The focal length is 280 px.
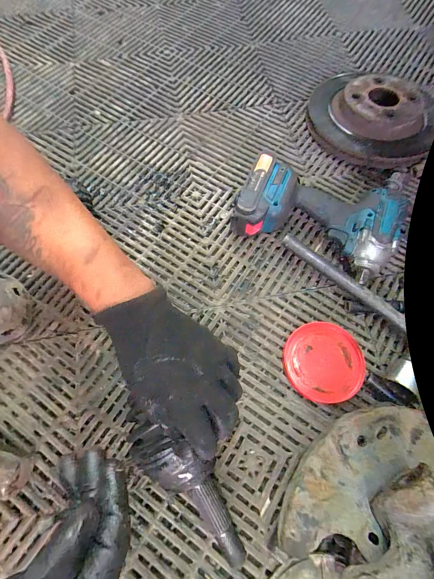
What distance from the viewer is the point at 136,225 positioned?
460mm

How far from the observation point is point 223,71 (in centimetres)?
59.2

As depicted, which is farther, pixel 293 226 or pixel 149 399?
pixel 293 226

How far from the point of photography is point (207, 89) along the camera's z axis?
57.4cm

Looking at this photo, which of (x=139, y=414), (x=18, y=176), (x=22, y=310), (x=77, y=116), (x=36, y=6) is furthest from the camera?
(x=36, y=6)

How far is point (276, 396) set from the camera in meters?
0.369

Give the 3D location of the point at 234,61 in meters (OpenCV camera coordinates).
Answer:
(0.036, -0.480, 0.601)

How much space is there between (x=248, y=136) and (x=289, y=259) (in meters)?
0.258

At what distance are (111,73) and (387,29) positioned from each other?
1.943 ft

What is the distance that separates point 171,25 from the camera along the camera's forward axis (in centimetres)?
65.1

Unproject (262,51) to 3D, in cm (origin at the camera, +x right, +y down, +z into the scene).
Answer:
(9.7, -50.9, 60.9)

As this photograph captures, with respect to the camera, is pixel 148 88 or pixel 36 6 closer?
pixel 148 88

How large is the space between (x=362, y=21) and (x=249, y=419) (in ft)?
2.741

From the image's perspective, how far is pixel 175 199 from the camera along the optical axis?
18.79 inches

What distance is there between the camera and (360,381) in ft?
1.200

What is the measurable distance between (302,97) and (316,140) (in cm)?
11.8

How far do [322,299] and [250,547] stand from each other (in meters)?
0.309

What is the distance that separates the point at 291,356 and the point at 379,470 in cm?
14.9

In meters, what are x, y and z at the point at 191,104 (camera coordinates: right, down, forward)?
(-0.051, -0.364, 0.561)

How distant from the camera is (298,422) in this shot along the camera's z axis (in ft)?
1.169

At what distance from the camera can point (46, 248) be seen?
239 mm

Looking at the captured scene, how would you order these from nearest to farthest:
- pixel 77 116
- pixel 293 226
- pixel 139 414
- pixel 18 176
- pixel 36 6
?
pixel 18 176 < pixel 139 414 < pixel 293 226 < pixel 77 116 < pixel 36 6
